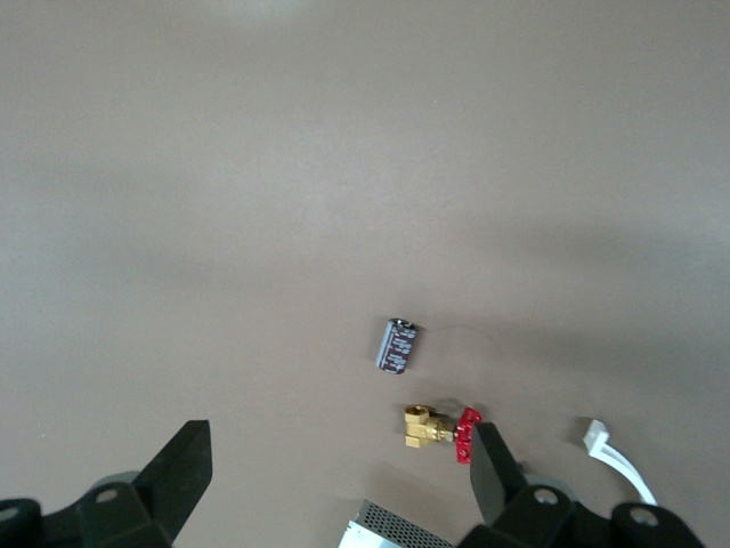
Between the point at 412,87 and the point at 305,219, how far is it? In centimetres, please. roughly 16.1 cm
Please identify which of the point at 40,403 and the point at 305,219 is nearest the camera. the point at 305,219
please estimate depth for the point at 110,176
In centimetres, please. roughly 48.7 cm
